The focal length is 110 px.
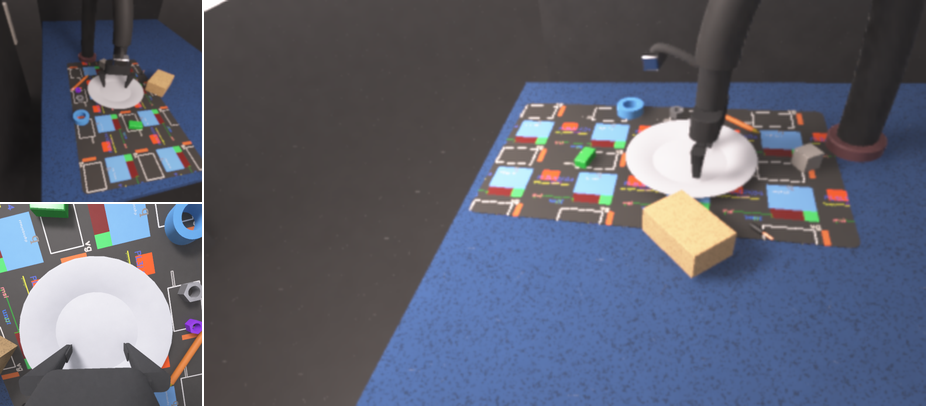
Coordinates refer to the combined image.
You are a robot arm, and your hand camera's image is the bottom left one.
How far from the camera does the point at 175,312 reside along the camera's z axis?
0.17 m

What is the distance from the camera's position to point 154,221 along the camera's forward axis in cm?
15.2

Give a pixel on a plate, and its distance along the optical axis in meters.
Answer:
[95,314], 0.168 meters

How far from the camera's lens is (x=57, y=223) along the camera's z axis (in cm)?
15.5

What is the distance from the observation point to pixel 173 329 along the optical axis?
174 mm

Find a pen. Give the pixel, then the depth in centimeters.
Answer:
(190, 353), 17.2 centimeters

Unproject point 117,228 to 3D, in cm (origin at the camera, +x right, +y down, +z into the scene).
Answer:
(2.4, -10.7, 15.4)

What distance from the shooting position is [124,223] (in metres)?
0.15

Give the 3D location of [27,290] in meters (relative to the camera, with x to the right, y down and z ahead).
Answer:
(-0.109, -0.022, 0.169)

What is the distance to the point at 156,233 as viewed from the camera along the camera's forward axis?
15.4 centimetres

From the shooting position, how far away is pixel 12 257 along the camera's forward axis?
162mm

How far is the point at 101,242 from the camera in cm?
15.7

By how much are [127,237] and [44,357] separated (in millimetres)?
214

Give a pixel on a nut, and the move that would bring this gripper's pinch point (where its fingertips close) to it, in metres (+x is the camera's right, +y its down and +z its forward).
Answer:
(196, 327), offset (0.153, -0.031, -0.006)

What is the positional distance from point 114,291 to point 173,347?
13.3cm

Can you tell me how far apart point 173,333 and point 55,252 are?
0.713ft

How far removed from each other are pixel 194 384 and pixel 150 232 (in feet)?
0.85
